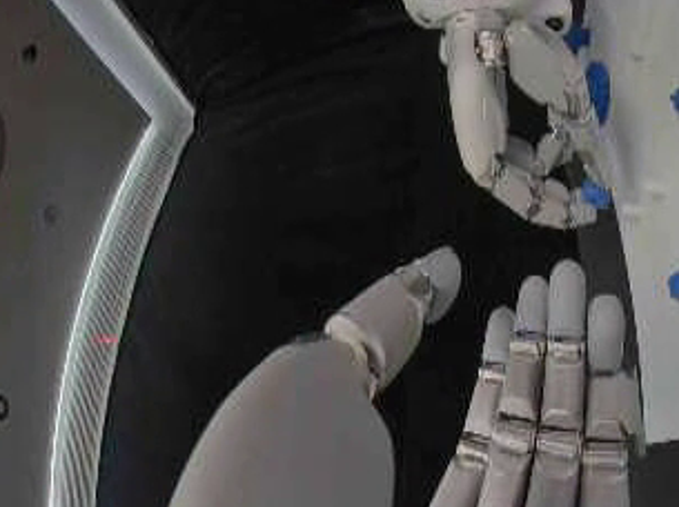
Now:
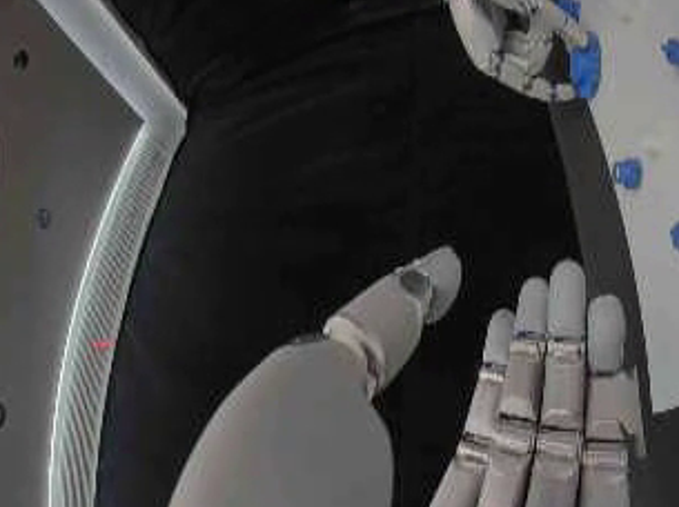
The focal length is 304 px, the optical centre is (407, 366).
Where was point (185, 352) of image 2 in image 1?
[188, 353]
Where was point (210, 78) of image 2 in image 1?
[218, 78]
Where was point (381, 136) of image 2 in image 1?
[387, 146]
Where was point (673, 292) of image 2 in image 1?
[669, 335]
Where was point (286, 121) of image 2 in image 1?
[292, 125]
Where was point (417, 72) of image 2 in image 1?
[424, 82]
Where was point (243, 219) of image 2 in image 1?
[248, 222]
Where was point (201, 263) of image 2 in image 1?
[205, 265]
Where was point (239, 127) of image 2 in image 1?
[245, 130]
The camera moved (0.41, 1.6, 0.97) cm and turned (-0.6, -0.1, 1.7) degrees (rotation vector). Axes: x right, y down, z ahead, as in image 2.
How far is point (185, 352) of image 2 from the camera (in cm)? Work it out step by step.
Same point in image 1: (188, 353)
Lens distortion: too large to triangulate
Estimated depth ≈ 90.7 cm
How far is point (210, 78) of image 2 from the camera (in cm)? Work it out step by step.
Same point in image 1: (218, 78)
Lens distortion: too large to triangulate
Estimated depth ≈ 122.8 cm
